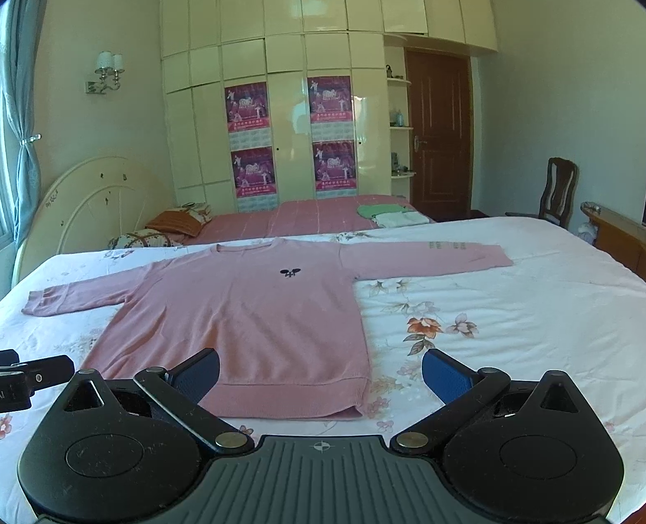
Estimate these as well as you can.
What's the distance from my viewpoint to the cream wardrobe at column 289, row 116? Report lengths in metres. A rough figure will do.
around 2.5 meters
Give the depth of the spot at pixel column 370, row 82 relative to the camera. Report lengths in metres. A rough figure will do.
around 2.4 meters
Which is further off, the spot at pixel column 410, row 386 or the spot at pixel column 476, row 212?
the spot at pixel column 476, row 212
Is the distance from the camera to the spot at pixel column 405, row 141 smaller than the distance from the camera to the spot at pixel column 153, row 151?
no
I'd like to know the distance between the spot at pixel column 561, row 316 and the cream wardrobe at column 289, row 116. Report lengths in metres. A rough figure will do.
around 2.6 meters
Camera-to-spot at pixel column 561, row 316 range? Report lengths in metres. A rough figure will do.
around 0.4 meters
